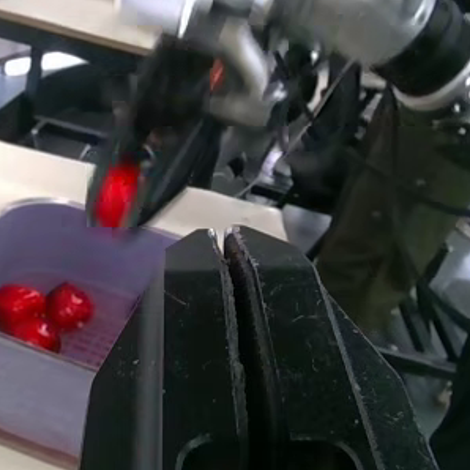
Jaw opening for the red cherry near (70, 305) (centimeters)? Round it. 3
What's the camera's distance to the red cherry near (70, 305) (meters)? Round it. 0.38
